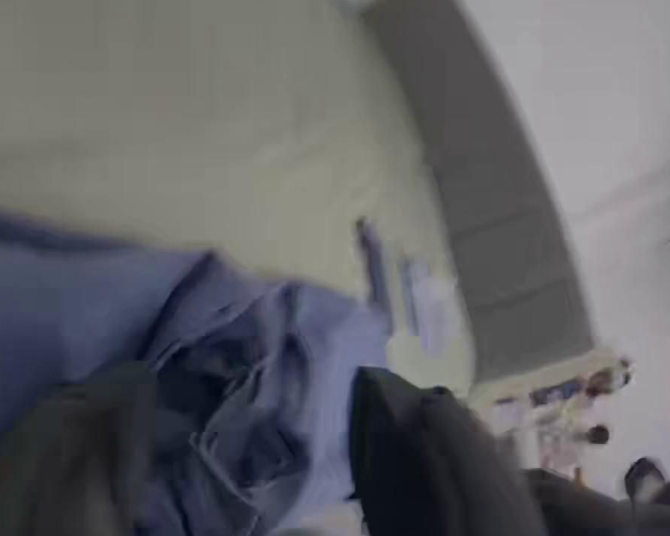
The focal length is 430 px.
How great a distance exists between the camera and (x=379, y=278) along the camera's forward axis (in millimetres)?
551

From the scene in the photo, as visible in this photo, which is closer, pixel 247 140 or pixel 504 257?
pixel 247 140

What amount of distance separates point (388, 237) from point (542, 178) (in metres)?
0.494

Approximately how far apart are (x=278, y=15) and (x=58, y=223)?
1.414 ft

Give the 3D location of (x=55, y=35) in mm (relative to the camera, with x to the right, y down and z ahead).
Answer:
(-134, -111, 153)

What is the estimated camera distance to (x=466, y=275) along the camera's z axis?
914 mm

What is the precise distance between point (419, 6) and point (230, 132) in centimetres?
108.4

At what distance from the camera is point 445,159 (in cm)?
97.8

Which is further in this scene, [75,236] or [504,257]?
[504,257]

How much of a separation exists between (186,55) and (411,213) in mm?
583

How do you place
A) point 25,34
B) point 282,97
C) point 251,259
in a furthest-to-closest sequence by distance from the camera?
point 282,97 → point 251,259 → point 25,34

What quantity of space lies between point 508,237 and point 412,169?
263 millimetres

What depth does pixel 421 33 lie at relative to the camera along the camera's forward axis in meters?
1.068

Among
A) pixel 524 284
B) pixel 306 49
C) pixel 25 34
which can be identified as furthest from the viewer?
pixel 524 284

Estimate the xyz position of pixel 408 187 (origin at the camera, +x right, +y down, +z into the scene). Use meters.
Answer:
(0.145, -0.152, 0.815)

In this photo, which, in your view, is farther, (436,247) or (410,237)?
(436,247)

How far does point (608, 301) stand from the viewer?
480.3cm

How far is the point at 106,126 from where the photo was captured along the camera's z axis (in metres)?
0.182

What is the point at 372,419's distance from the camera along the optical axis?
0.101m

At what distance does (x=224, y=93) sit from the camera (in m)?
0.297

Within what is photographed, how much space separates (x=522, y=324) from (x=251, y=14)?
30.70 inches

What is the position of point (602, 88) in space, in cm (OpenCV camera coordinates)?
(159.5, -93.1, 203.3)

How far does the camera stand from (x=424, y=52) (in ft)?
3.449
